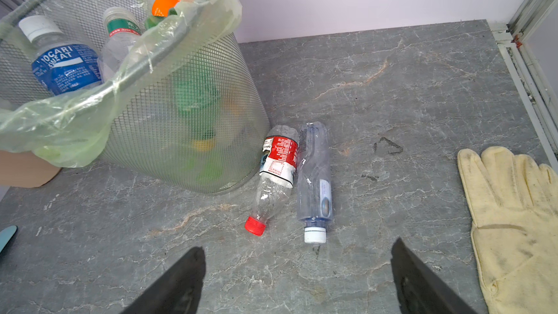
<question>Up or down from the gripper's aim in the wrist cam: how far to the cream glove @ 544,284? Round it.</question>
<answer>down: 0.19 meters</answer>
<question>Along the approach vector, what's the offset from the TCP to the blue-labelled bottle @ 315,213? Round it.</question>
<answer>roughly 0.17 meters</answer>
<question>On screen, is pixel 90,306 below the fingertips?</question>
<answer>yes</answer>
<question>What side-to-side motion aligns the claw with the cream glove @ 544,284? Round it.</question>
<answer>right: 0.30 meters</answer>
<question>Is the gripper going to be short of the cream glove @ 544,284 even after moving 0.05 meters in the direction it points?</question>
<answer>yes</answer>
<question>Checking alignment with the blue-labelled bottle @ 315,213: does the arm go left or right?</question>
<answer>right</answer>
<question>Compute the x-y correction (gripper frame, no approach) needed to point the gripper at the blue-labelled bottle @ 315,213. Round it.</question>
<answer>right: 0.03 meters and down: 0.15 meters</answer>
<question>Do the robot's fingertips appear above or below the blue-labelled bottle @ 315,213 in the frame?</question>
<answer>below</answer>
